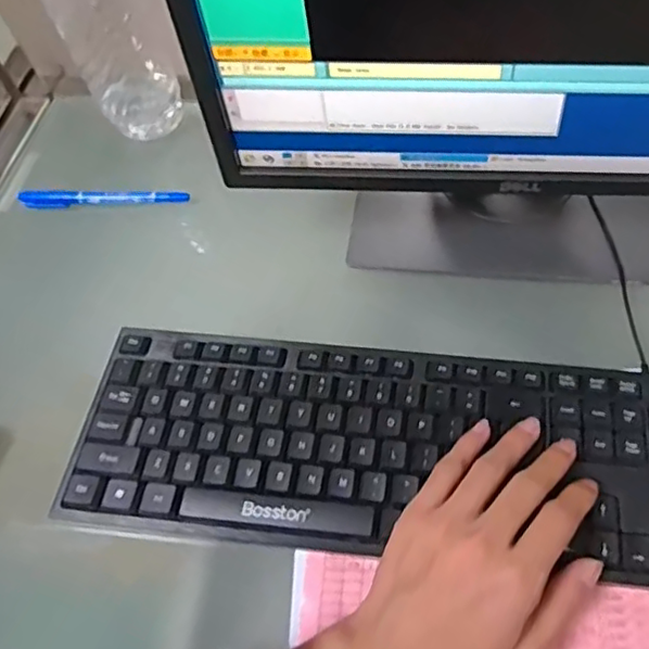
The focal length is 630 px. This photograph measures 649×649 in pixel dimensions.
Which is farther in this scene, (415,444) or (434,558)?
(415,444)

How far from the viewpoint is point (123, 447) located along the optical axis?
0.421 m

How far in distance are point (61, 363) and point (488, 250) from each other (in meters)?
0.394

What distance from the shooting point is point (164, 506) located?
1.328 feet

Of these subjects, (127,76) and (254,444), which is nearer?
(254,444)

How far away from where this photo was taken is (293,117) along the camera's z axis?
1.285 feet

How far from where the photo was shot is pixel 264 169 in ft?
1.413

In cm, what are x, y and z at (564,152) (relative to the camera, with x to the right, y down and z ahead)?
(15.4, -11.0, 38.2)

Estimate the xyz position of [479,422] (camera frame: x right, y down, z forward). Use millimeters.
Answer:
(95, 59, 386)

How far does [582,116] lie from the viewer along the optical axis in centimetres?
35.9

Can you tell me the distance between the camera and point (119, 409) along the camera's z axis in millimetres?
434

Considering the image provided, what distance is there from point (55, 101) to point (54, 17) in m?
0.135

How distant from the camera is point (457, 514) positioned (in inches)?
13.29

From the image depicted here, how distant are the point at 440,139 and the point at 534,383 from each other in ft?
0.550

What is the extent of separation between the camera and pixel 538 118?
36.2cm

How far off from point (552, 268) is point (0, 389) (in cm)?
46.4

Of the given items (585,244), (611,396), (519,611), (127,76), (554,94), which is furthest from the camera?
(127,76)

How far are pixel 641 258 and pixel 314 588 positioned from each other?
316mm

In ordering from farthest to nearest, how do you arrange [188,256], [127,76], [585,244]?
1. [188,256]
2. [127,76]
3. [585,244]

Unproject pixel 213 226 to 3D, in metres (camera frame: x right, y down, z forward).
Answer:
(-0.107, -0.099, 0.639)

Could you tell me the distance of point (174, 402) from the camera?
43.1cm

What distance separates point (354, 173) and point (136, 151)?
0.884 feet

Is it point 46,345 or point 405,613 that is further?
point 46,345
